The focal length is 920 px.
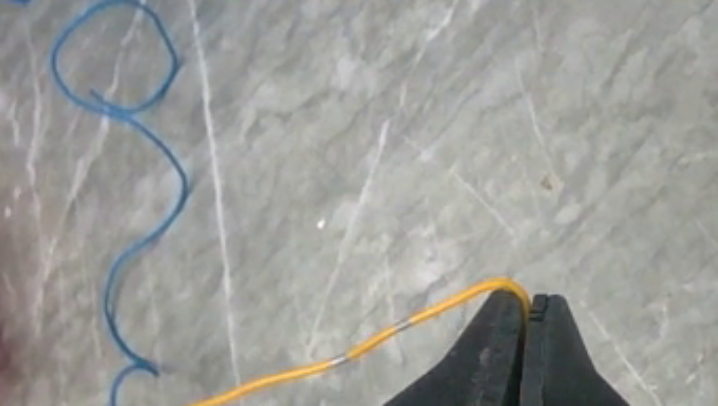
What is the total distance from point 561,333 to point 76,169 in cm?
35.5

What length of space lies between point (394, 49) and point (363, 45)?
0.015m

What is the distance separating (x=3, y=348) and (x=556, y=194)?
0.280 m

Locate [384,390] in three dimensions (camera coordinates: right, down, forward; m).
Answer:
(0.010, 0.067, 0.335)

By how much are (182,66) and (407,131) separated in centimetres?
11.9

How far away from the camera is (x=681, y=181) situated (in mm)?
277

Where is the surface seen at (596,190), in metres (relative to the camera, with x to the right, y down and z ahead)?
(0.078, -0.004, 0.294)

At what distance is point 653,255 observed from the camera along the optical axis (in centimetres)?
28.0

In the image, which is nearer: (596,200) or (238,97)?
(596,200)

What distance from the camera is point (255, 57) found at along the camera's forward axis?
386 millimetres

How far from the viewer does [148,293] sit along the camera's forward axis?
1.335ft

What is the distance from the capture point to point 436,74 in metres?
0.335

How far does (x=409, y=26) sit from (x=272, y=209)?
0.090 meters

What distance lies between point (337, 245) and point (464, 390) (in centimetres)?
25.4

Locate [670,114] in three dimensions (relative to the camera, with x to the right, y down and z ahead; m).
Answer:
(0.099, -0.029, 0.281)

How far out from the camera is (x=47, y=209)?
45.0 centimetres

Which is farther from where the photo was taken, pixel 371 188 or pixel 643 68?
pixel 371 188

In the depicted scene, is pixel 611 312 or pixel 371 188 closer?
pixel 611 312

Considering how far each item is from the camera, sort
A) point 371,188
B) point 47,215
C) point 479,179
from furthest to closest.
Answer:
point 47,215
point 371,188
point 479,179

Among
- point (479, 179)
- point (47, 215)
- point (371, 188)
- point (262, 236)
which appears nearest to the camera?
point (479, 179)

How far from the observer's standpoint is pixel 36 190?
455mm

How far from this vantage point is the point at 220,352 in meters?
0.381

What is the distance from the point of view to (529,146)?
0.309 meters
